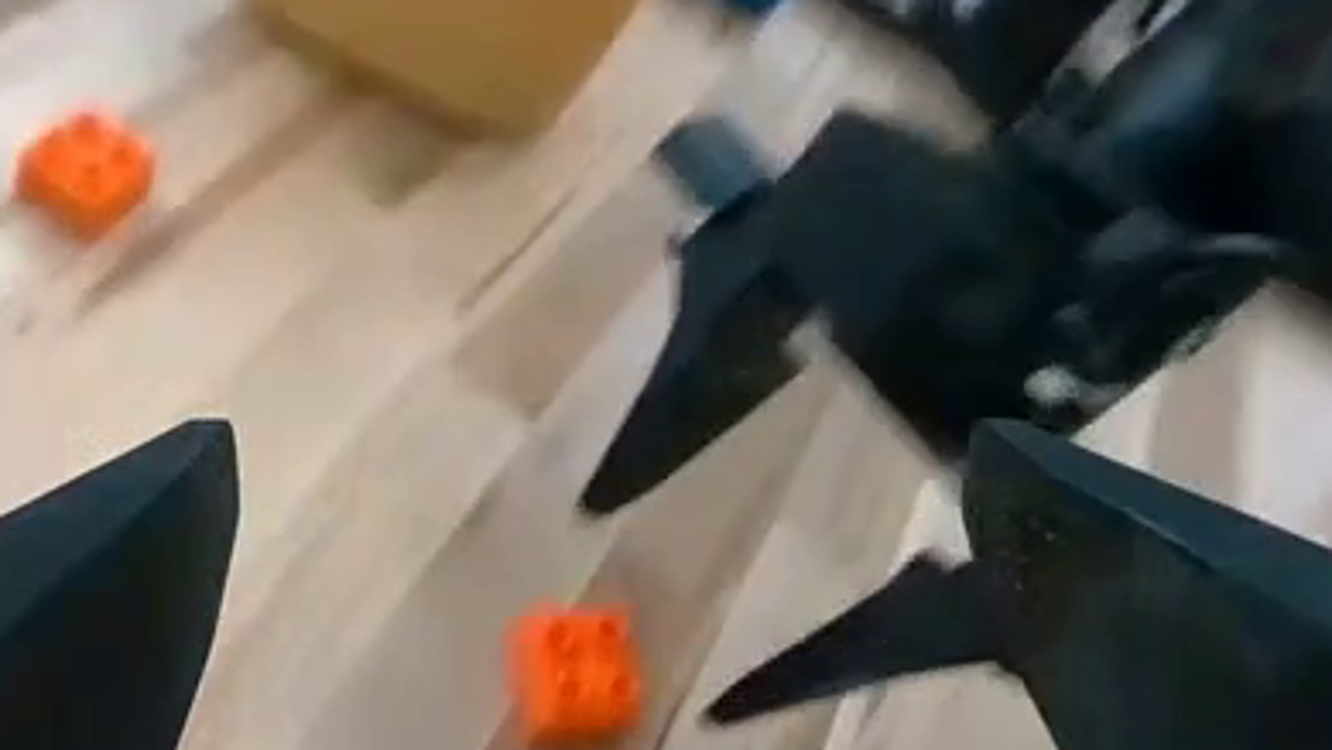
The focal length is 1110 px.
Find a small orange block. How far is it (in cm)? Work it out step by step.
Pixel: (87, 159)
Endpoints: (38, 137), (138, 204)
Apparent size = √((138 - 38)² + (204 - 137)²) = 120 px
Actual size ≈ 3.8 cm
Distance from the camera = focal length · actual size / apparent size = 1110 · 3.8 / 120 = 35.1 cm
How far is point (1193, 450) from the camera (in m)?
0.488
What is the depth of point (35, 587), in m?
0.070
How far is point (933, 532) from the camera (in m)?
0.411
